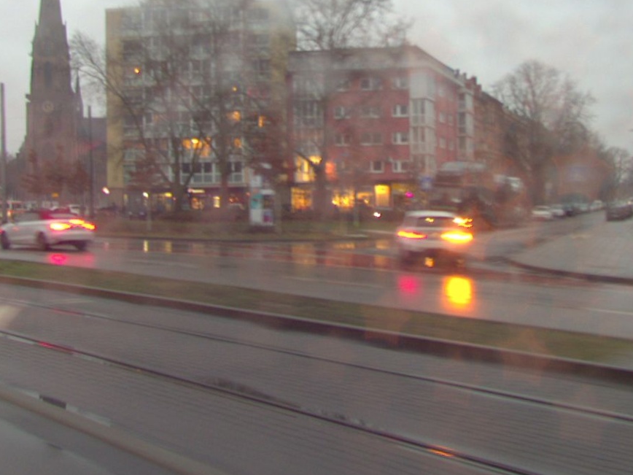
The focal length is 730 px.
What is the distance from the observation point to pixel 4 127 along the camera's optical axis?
168 ft

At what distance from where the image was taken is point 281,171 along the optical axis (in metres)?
35.1

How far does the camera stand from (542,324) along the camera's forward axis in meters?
9.42

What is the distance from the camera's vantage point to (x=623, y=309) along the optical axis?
1156 cm

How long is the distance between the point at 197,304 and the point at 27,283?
4.76m

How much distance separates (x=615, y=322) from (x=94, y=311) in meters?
6.96

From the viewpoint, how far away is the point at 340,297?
1220 cm

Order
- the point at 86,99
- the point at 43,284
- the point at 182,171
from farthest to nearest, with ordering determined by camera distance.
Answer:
the point at 182,171
the point at 86,99
the point at 43,284

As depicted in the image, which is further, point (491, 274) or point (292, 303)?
point (491, 274)

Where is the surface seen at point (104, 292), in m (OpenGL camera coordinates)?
(-3.41, -0.86, -11.50)

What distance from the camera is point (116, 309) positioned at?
1024 cm

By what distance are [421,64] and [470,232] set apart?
60221mm

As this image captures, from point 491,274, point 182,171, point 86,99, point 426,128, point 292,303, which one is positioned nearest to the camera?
point 292,303

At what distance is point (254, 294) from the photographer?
37.8 feet

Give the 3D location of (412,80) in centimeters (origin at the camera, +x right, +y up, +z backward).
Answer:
(992, 1603, -7648)

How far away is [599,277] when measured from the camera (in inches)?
653

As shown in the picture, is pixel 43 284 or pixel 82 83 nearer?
pixel 43 284

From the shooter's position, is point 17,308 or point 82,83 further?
point 82,83

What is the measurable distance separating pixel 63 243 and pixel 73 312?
15.2m

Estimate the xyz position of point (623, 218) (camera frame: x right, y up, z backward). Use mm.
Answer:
(29556, 1908, -72946)

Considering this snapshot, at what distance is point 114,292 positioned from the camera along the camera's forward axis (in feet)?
38.4

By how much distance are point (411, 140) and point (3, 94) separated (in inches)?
1639

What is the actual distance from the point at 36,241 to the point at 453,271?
1442 cm
